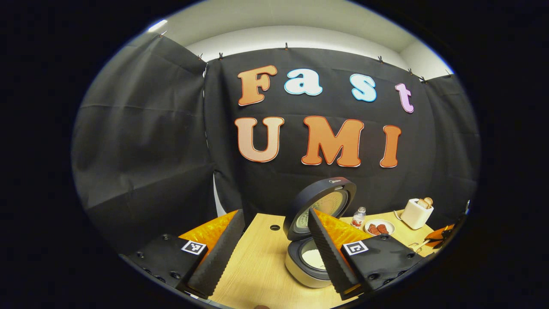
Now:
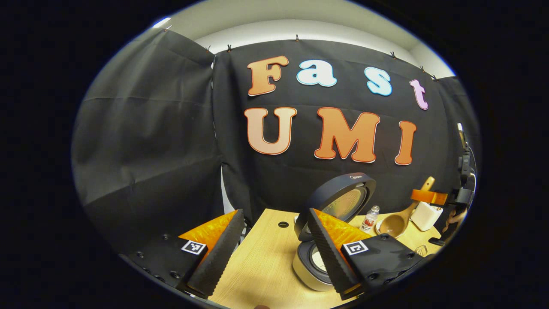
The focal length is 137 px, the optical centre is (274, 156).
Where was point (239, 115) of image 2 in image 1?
[230, 124]
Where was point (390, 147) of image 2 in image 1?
[375, 151]
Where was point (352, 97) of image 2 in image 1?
[337, 105]
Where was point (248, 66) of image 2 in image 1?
[239, 75]
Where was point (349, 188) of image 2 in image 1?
[327, 191]
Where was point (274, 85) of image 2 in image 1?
[263, 95]
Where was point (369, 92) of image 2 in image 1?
[354, 99]
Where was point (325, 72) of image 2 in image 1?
[311, 81]
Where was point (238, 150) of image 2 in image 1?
[229, 158]
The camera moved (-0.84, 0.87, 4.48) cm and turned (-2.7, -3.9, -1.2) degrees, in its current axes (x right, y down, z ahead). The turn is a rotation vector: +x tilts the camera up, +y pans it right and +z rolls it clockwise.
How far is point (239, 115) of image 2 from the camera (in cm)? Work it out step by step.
In image 1: (230, 124)
Lens distortion: too large to triangulate
Estimated depth ≈ 86.8 cm
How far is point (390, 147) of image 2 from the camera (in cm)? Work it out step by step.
In image 1: (375, 151)
Lens distortion: too large to triangulate
Estimated depth ≈ 57.9 cm
